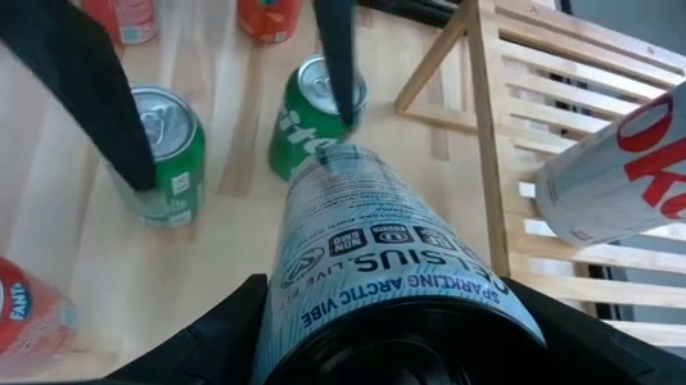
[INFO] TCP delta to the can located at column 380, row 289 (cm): left: 1, up: 2, back: 4
